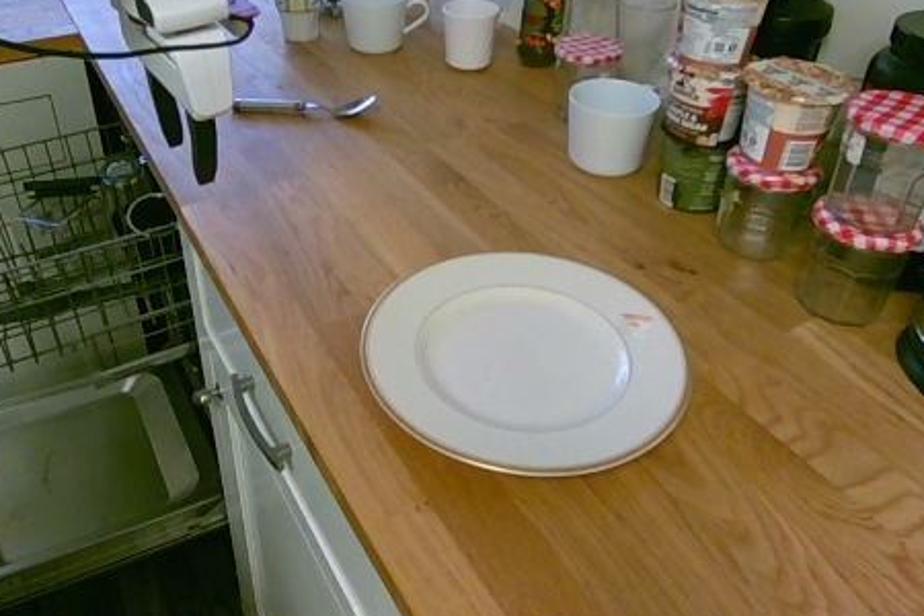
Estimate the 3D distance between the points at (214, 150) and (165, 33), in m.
0.144
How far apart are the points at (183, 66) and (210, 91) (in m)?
0.032
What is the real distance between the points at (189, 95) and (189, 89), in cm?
0.6
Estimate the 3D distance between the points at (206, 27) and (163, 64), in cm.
8.2
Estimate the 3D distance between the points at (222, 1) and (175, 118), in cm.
20.6
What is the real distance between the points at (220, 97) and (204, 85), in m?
0.019
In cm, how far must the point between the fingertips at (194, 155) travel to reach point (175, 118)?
4.8
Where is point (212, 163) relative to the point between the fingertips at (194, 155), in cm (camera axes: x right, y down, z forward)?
2.9, 1.1, -4.1
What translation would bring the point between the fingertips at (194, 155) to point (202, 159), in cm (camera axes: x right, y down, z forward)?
2.1, 0.8, -5.2
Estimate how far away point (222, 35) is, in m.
0.671
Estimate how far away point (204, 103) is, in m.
0.683
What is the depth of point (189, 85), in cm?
66.9
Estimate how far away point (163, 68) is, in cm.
73.1
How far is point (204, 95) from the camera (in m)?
0.679
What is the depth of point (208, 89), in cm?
67.9
